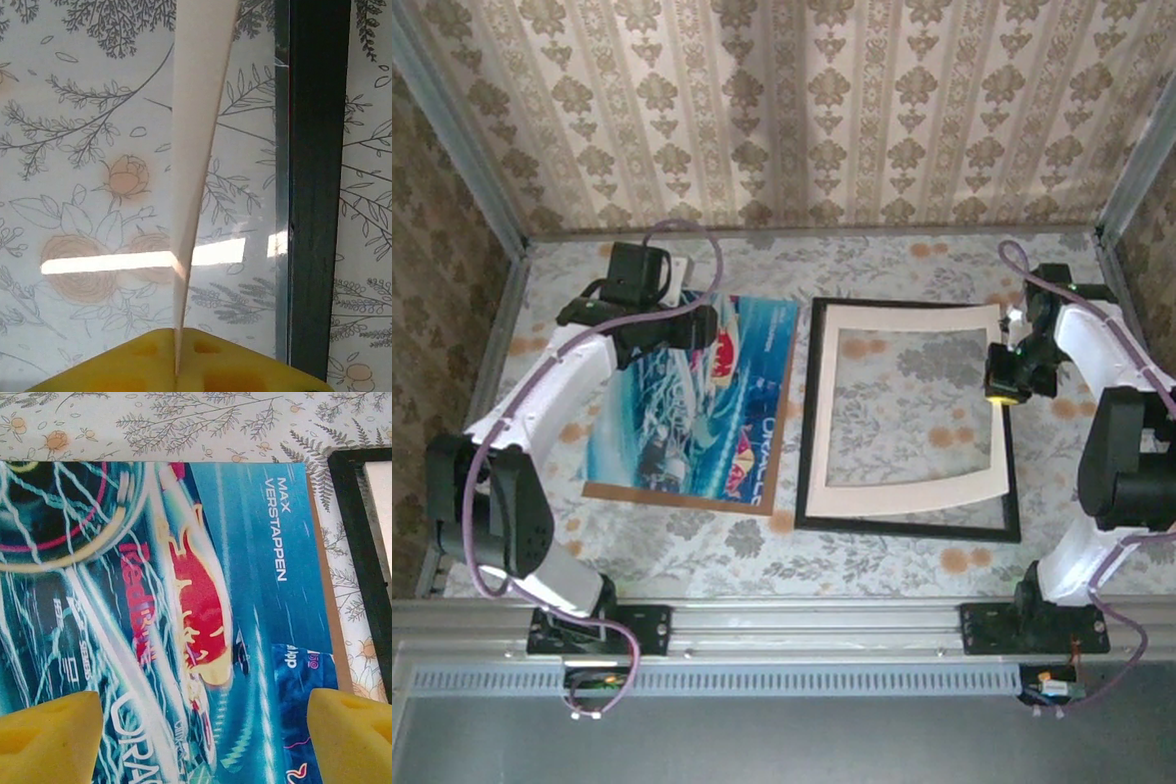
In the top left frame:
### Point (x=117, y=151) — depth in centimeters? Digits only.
15.9

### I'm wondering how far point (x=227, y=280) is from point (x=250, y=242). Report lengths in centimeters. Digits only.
2.2

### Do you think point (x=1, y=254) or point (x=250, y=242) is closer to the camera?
point (x=250, y=242)

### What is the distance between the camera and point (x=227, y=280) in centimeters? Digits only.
17.4

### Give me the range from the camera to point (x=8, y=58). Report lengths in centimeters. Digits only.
15.1

